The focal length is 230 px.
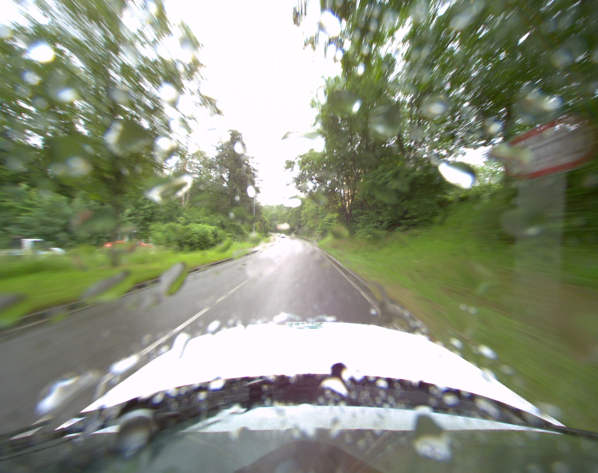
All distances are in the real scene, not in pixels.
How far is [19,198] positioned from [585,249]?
41.1m

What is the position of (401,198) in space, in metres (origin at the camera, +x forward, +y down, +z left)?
(15.98, -2.65, -7.32)

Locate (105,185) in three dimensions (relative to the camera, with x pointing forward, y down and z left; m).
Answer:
(10.18, -2.22, 8.63)

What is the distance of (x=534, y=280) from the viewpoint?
5.44 meters

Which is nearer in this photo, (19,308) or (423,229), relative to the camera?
(19,308)

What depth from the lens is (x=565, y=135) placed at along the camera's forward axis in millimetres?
2548

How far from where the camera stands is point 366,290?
21.4 feet

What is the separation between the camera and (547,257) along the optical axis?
19.6ft

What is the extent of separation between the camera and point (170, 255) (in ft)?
49.5

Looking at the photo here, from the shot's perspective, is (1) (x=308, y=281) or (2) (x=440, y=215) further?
(2) (x=440, y=215)

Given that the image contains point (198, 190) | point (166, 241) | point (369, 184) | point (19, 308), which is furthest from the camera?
point (198, 190)

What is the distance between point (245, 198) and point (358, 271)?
37.5 metres

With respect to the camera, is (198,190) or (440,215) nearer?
(440,215)

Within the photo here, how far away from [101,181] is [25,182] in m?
31.6

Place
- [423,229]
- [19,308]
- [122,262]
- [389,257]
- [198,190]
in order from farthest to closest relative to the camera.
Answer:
[198,190], [423,229], [389,257], [122,262], [19,308]

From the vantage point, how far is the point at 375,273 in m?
8.03

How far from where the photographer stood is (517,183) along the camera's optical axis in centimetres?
711

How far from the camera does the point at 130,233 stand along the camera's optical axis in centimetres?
2354

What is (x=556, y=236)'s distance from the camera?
6507mm

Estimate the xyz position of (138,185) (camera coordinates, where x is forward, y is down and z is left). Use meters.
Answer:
(10.51, -2.29, 7.38)

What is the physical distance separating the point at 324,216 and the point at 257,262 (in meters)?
36.5

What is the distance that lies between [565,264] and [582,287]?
120 centimetres

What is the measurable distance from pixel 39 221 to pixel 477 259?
123 ft
